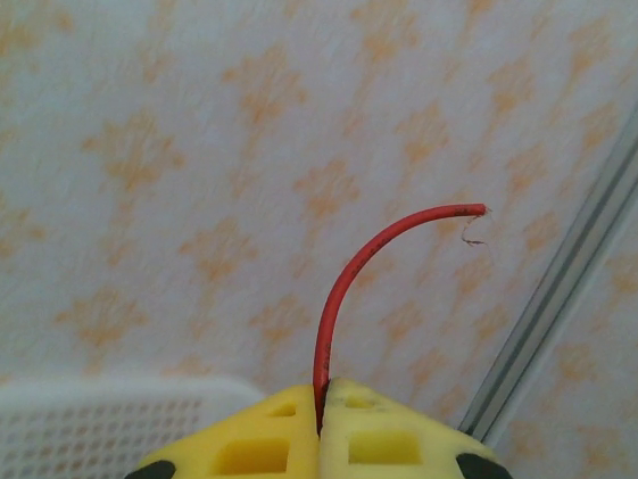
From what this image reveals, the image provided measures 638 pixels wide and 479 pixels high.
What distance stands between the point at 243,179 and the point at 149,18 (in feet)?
0.373

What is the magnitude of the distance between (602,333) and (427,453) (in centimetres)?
54.2

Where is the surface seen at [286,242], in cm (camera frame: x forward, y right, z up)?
(35.8, -2.6, -0.3)

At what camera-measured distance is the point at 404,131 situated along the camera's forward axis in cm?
35.8

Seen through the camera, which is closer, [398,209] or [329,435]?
[329,435]

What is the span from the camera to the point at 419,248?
42.7cm

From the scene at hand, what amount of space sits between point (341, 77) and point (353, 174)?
7.6 centimetres

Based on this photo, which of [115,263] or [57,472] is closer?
[115,263]

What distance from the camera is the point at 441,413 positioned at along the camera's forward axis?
23.14 inches

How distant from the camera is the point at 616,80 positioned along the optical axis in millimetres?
439

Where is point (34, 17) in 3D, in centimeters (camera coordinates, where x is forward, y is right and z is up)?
(22.6, -14.4, 11.3)

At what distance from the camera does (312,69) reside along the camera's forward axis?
30.2 centimetres

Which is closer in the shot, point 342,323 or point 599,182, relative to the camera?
point 342,323

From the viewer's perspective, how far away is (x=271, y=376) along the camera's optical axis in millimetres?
417

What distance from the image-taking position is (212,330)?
36.4 centimetres

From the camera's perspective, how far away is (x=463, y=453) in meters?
0.063

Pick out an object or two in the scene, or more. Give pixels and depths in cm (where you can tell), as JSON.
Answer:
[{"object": "red cable", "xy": [321, 365]}, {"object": "wallpaper", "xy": [191, 137], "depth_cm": 28.8}]

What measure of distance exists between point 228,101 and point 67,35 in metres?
0.093
